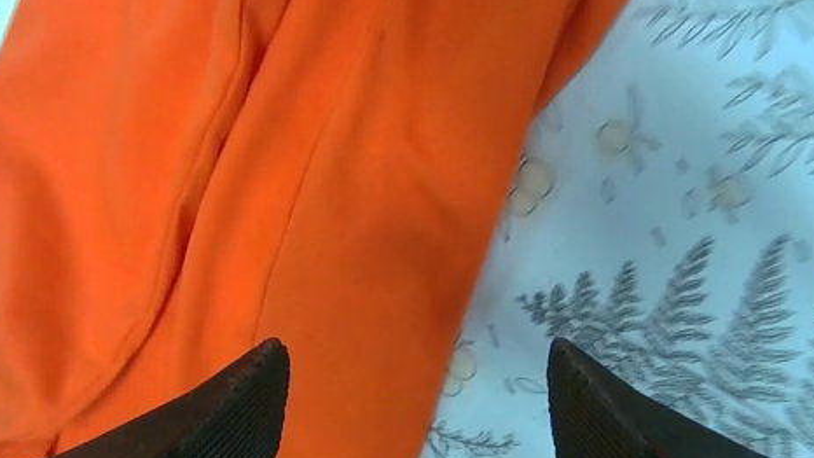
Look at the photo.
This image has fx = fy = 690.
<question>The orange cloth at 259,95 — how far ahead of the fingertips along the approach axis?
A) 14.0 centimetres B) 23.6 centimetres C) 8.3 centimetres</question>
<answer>C) 8.3 centimetres</answer>
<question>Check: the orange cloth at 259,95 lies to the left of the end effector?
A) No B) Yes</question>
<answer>B) Yes</answer>
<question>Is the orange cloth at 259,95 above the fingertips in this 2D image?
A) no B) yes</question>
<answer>B) yes</answer>
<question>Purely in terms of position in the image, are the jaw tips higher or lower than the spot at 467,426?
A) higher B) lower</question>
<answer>A) higher</answer>
